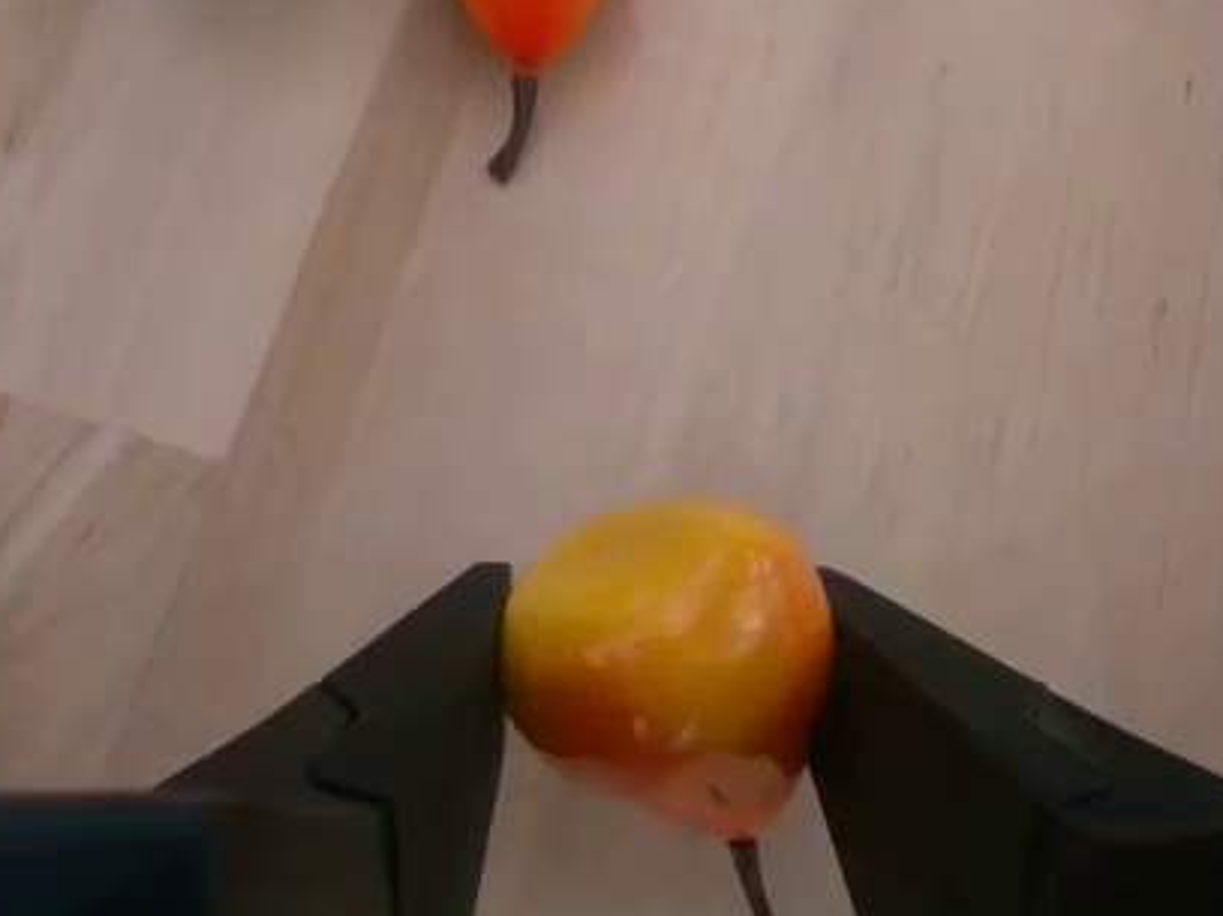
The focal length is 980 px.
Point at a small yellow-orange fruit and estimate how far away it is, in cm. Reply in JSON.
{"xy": [665, 665], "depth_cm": 8.2}
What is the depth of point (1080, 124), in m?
0.140
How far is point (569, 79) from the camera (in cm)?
14.4
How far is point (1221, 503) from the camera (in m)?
0.127
